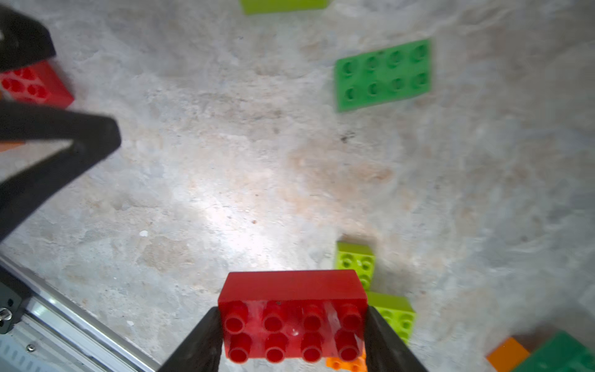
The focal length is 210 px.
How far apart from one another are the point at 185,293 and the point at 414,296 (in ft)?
0.78

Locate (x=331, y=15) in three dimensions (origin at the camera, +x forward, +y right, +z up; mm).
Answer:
(166, 34, 134)

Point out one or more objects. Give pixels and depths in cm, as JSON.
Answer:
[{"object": "red brick", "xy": [291, 290], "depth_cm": 8.9}]

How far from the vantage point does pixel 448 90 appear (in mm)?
170

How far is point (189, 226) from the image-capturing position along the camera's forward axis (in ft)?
0.69

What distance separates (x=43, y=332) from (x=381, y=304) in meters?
0.39

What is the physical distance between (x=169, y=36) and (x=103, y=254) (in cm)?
21.6

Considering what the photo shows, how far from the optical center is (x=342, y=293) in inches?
3.41

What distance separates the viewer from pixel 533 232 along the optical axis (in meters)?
0.18

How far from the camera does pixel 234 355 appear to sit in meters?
0.09

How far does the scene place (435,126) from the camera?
17.5 centimetres

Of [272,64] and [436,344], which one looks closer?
[272,64]

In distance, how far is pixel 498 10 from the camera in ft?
0.51

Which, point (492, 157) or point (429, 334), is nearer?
point (492, 157)

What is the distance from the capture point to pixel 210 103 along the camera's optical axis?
0.19 metres

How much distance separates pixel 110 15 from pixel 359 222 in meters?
0.28

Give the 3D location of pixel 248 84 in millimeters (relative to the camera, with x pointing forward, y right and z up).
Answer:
(181, -35, 90)

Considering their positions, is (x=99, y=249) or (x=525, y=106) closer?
(x=525, y=106)
